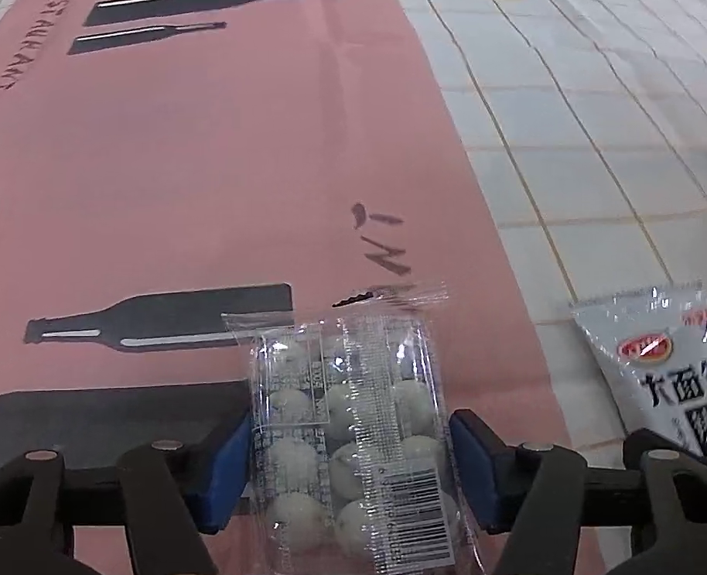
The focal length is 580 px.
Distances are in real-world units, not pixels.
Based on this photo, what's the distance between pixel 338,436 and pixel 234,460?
Approx. 31 mm.
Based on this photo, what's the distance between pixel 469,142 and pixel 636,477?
Approx. 195 mm.
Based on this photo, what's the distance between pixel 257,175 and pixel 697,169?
Approx. 220 mm.
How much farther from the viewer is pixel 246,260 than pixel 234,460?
Approx. 92 mm.
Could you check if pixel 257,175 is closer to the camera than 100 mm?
No.
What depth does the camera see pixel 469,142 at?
Approx. 257 mm.
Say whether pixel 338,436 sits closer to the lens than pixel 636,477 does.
No.
